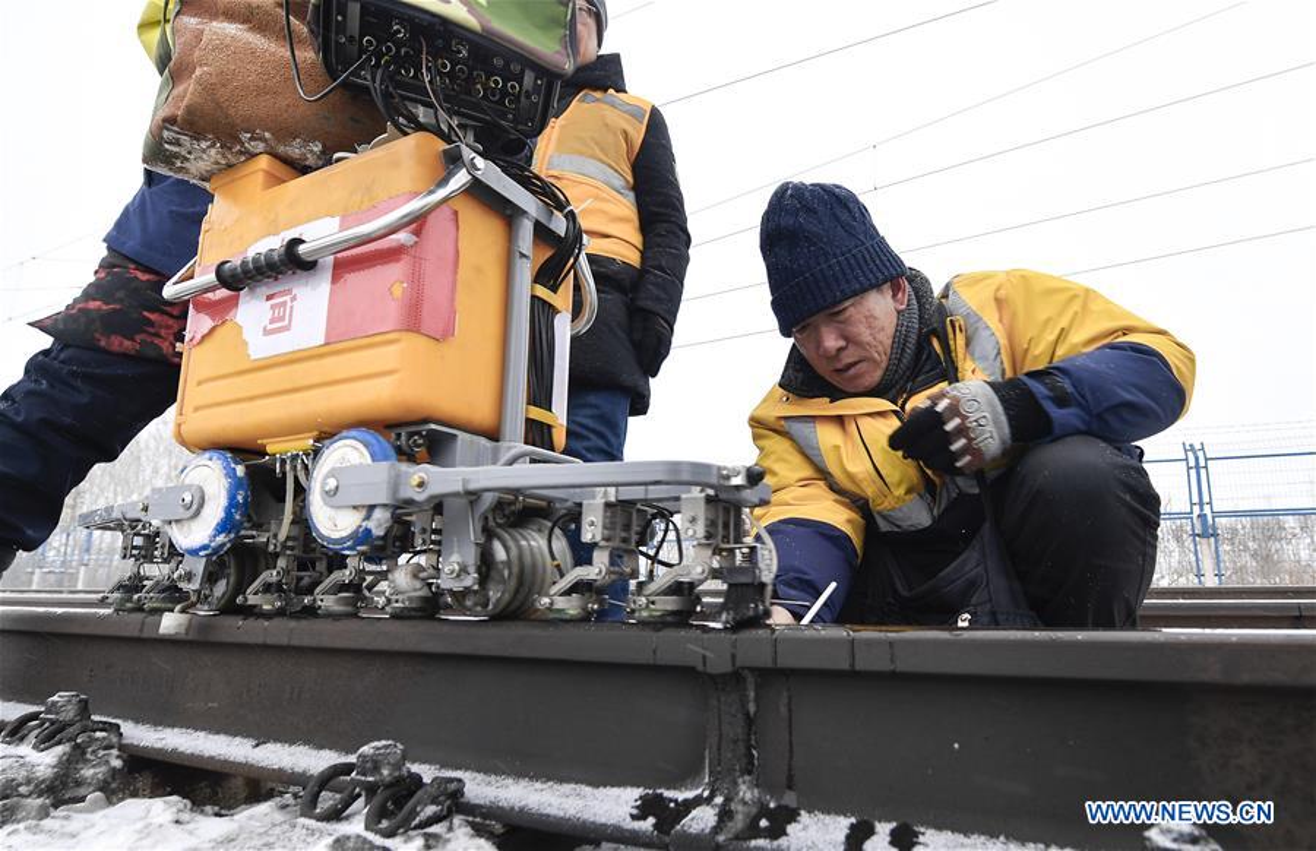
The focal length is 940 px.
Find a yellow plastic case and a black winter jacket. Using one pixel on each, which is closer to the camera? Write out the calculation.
Yellow plastic case: pixel (361, 361), depth ≈ 115.8 cm
Black winter jacket: pixel (625, 278), depth ≈ 176.6 cm
Depths: 115.8 < 176.6
Answer: yellow plastic case
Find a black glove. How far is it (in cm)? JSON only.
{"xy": [970, 426], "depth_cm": 118.3}
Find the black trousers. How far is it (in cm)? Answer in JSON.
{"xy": [1041, 541], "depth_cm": 122.4}
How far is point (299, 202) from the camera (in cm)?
128.4
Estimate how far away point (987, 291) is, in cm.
141.3
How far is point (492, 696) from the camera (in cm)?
102.3
